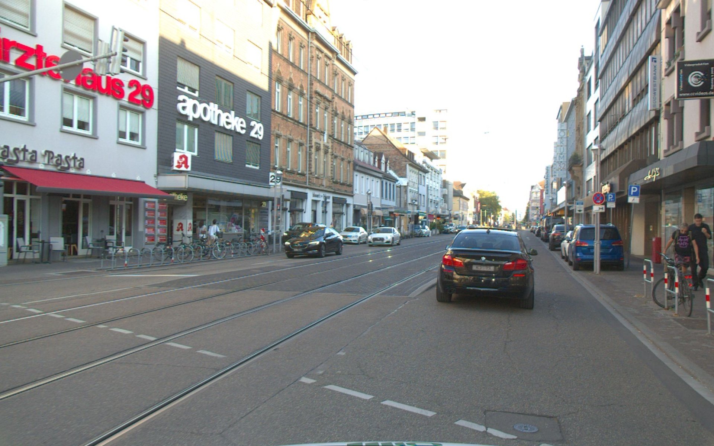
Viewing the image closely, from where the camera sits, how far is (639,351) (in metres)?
7.98

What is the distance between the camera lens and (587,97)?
61.0 m

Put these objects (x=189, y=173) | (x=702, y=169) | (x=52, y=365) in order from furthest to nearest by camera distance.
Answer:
(x=189, y=173), (x=702, y=169), (x=52, y=365)

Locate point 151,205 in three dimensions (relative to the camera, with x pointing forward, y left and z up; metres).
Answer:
(28.45, 10.00, 0.64)

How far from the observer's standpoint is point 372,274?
18.3 metres

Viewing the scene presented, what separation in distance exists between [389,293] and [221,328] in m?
5.30

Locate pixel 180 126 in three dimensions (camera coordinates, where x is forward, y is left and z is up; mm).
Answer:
(30903, 9402, 4533)

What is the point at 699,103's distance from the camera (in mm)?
21649

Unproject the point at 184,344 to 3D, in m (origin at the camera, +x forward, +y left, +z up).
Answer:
(7.47, 2.22, -1.48)

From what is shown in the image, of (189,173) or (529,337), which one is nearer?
(529,337)

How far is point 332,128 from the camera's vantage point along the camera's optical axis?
54.4 m

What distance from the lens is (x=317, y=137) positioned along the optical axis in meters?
50.6

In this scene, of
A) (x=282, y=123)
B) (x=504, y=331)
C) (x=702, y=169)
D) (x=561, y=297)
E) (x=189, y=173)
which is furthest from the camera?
(x=282, y=123)

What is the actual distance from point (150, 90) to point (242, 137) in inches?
377

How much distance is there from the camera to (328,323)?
30.6 feet

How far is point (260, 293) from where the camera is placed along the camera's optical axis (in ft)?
42.3

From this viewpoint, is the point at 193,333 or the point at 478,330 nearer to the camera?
the point at 193,333

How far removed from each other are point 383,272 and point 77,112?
14.2 m

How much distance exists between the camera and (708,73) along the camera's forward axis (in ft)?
64.1

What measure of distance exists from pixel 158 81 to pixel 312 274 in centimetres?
1588

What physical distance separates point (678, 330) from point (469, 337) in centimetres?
362

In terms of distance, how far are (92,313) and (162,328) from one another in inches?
85.1

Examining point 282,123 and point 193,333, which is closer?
point 193,333
